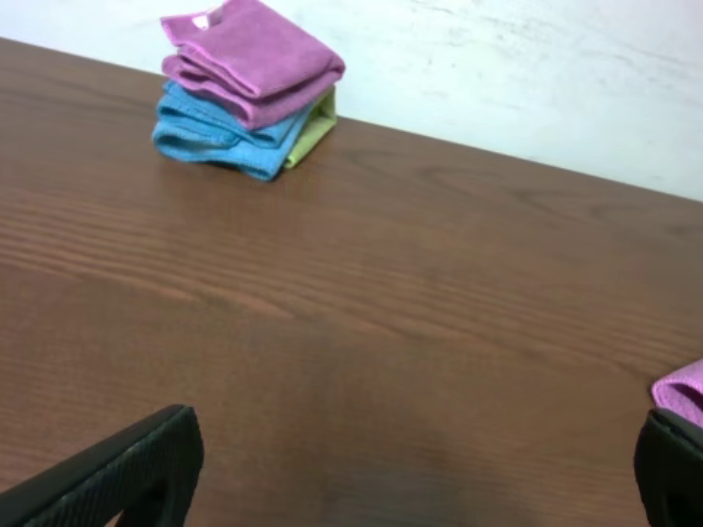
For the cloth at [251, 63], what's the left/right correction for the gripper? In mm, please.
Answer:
143 millimetres left
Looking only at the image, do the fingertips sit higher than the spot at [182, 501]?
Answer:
yes
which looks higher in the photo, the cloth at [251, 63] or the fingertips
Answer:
the cloth at [251, 63]
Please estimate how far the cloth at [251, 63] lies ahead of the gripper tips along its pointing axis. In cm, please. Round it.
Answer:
37 centimetres
